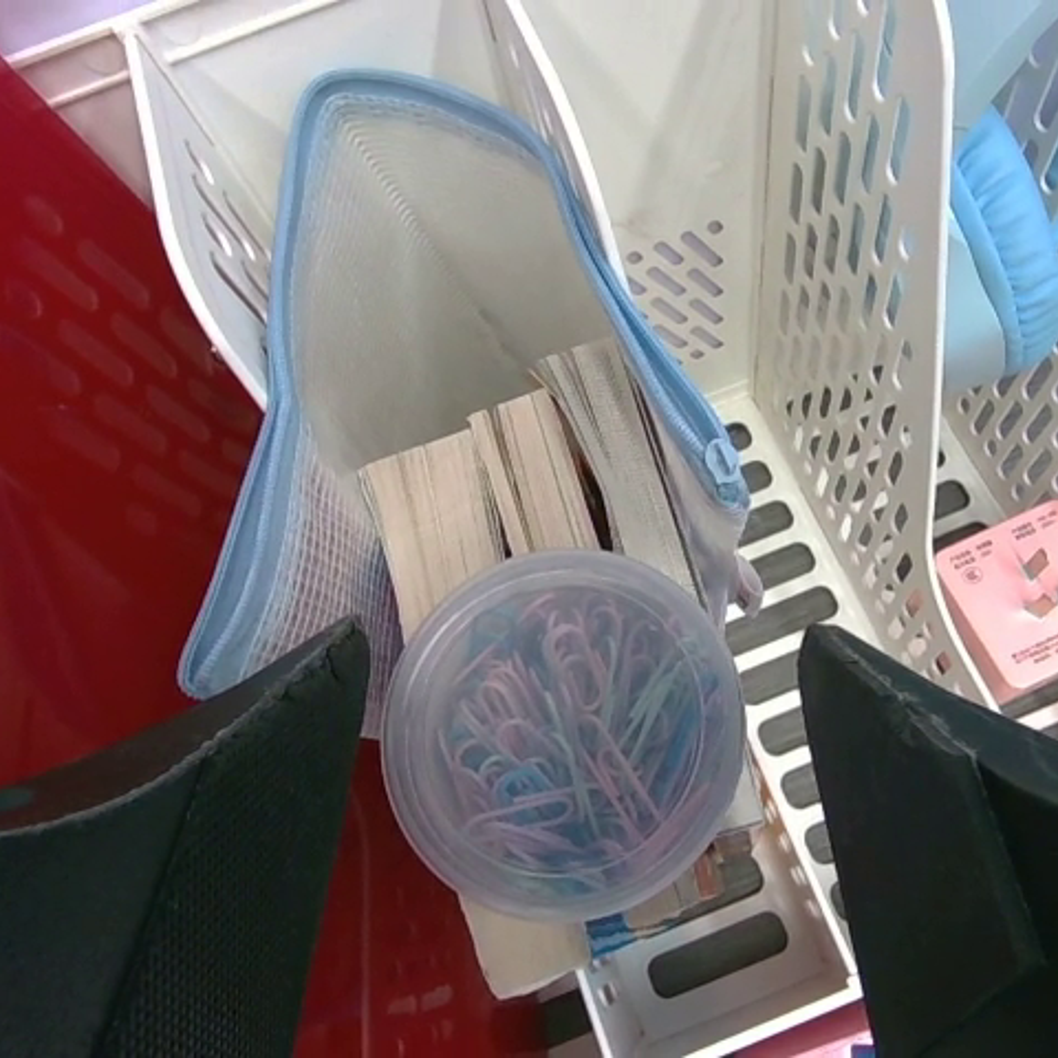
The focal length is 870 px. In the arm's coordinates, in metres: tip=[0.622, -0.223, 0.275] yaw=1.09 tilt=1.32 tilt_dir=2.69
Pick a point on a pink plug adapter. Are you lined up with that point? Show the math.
Pink plug adapter: pixel (1039, 605)
Going straight down, the gripper lands at: (593, 639)
Offset right in the picture ≈ 0.143 m
Offset up in the picture ≈ 0.066 m
Picture right, in the arm's axes = (cos(yaw), sin(yaw)) = (cos(1.09), sin(1.09)) = (0.462, 0.887)
Picture up, in the arm's axes = (-sin(yaw), cos(yaw)) = (-0.887, 0.462)
Move = offset right · picture right + offset up · picture up = 0.143 · (0.462, 0.887) + 0.066 · (-0.887, 0.462) = (0.008, 0.157) m
Goal = tip + move = (0.622, -0.223) + (0.008, 0.157) = (0.630, -0.066) m
Distance to move = √(0.008² + 0.157²) = 0.157 m
Lined up (within 0.02 m)? 0.157 ≥ 0.02, so no
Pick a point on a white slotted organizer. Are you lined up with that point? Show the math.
White slotted organizer: pixel (765, 142)
Going straight down, the gripper lands at: (593, 639)
Offset right in the picture ≈ 0.047 m
Offset up in the picture ≈ 0.190 m
Picture right, in the arm's axes = (cos(yaw), sin(yaw)) = (cos(1.09), sin(1.09)) = (0.462, 0.887)
Picture up, in the arm's axes = (-sin(yaw), cos(yaw)) = (-0.887, 0.462)
Move = offset right · picture right + offset up · picture up = 0.047 · (0.462, 0.887) + 0.190 · (-0.887, 0.462) = (-0.147, 0.129) m
Goal = tip + move = (0.622, -0.223) + (-0.147, 0.129) = (0.475, -0.094) m
Distance to move = √((-0.147)² + 0.129²) = 0.196 m
Lined up (within 0.02 m)? 0.196 ≥ 0.02, so no
